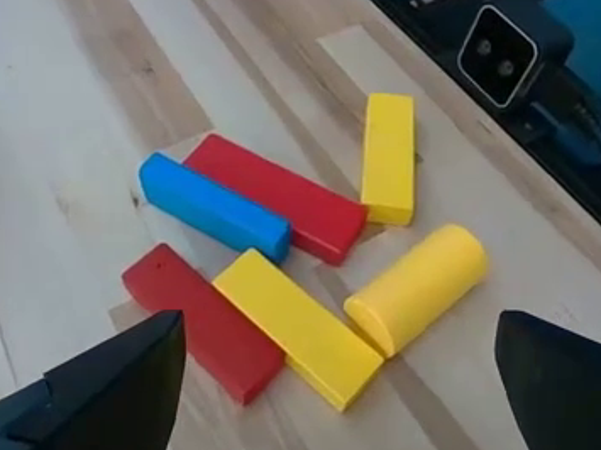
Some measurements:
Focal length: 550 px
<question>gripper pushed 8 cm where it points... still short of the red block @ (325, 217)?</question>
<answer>Yes.</answer>
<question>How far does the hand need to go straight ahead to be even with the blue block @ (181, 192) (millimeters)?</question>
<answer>Approximately 144 mm.</answer>
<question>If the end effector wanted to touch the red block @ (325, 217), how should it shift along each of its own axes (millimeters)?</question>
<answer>Right by 4 mm / down by 21 mm / forward by 145 mm.</answer>
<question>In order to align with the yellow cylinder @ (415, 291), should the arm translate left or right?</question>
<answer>Right.</answer>
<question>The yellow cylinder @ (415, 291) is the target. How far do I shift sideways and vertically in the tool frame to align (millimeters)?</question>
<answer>Right by 38 mm / down by 39 mm.</answer>
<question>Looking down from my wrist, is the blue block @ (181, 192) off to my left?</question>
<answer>Yes.</answer>
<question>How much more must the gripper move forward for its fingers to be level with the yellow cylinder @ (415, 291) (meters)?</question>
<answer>Approximately 0.104 m.</answer>
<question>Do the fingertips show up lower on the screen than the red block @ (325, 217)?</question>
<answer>Yes.</answer>
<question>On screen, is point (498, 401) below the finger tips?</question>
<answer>Yes.</answer>
